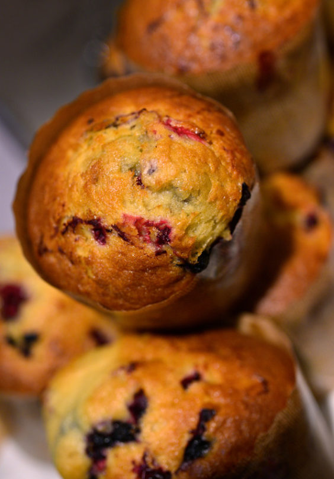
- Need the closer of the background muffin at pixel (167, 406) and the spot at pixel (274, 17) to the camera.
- The background muffin at pixel (167, 406).
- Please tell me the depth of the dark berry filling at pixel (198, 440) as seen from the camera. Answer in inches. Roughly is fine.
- 8 inches.
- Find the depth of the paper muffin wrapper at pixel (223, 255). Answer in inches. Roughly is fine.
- 8 inches.
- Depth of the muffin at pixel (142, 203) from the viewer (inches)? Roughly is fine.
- 8 inches.
